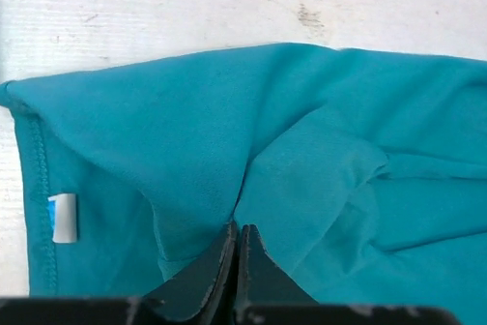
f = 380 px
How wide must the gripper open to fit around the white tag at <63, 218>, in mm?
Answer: 13
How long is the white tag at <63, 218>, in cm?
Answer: 2.6
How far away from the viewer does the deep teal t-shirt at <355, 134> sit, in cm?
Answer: 24.7
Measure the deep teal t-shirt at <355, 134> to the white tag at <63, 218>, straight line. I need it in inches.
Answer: 7.1
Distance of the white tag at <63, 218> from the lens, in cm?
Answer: 19.9
